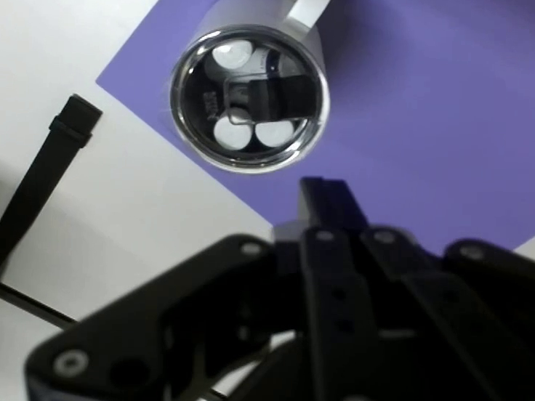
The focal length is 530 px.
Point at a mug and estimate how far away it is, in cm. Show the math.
Pixel: (251, 72)
Edge pixels: (175, 65), (325, 72)
Size in pixels = √((325 − 175)² + (72 − 65)²) = 150 px
Real size ≈ 7.7 cm
Distance = focal length × real size / size in pixels = 530 × 7.7 / 150 = 27.2 cm
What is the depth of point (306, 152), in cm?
29.1
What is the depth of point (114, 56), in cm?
38.1
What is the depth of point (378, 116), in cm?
38.2
